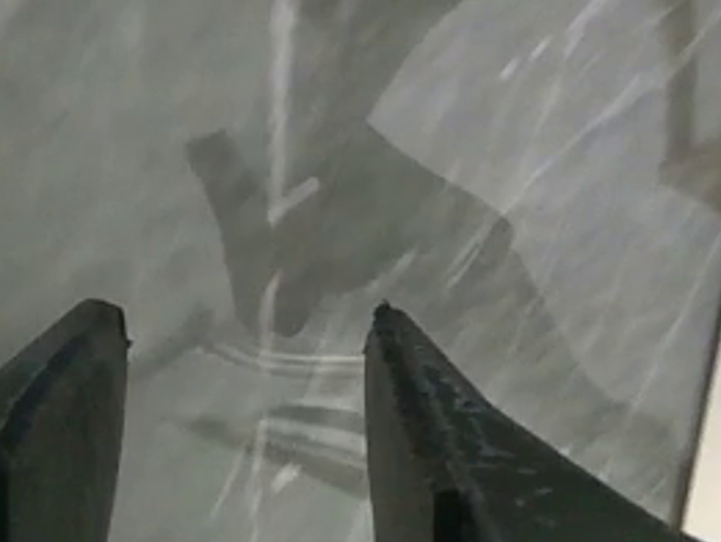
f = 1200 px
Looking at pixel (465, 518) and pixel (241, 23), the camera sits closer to pixel (465, 518).
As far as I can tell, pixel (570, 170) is 33.7 centimeters from the camera.
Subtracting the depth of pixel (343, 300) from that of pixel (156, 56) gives -6.4 centimeters.
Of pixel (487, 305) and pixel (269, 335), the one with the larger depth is pixel (487, 305).
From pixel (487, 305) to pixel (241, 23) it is 12.5 centimeters.
